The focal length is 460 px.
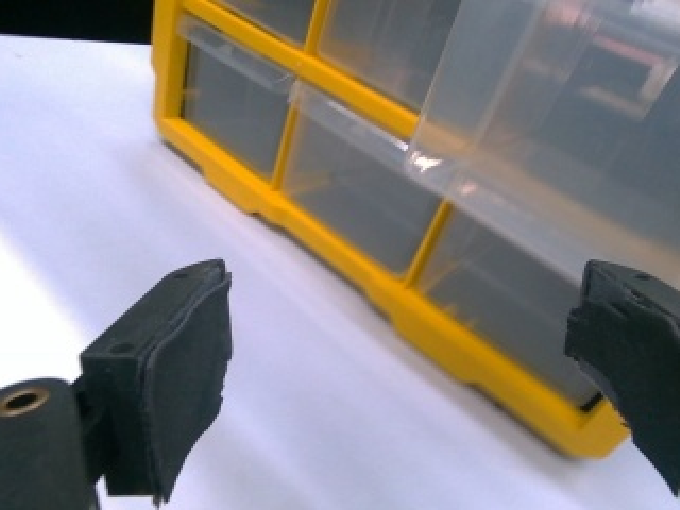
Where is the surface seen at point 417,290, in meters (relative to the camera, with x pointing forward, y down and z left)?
(0.278, 0.021, -0.047)

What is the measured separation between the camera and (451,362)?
0.26m

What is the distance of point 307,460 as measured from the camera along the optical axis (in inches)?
8.05

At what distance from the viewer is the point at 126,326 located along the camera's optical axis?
71 millimetres

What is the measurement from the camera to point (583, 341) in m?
0.09

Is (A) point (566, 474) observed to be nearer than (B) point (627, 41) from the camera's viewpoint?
No

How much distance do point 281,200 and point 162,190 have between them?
0.288ft

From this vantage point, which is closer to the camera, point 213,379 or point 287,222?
point 213,379

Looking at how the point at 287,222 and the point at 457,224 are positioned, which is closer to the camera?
the point at 457,224

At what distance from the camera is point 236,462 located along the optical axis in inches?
7.67

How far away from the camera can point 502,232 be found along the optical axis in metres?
0.23

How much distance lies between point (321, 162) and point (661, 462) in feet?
0.83

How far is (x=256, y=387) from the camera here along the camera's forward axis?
0.745 feet

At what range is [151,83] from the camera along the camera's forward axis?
483mm

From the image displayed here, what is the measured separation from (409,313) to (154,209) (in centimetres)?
18.4

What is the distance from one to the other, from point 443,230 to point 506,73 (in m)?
0.09

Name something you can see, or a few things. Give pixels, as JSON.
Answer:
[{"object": "clear drawer", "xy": [591, 137]}]

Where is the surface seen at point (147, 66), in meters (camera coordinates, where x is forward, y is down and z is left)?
(0.513, -0.206, 0.210)
